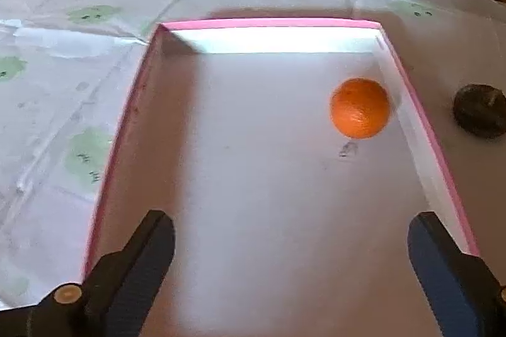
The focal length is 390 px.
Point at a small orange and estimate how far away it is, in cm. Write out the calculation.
Position in the image: (361, 108)
Opposite edges: (329, 108), (390, 108)
Size in pixels = 390 - 329 = 61 px
Actual size ≈ 3.8 cm
Distance from the camera = focal length * actual size / size in pixels = 390 * 3.8 / 61 = 24.3 cm
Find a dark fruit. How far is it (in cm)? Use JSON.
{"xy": [480, 108], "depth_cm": 26.2}
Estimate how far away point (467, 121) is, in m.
0.266
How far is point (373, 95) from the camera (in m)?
0.237
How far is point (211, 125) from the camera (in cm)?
25.6
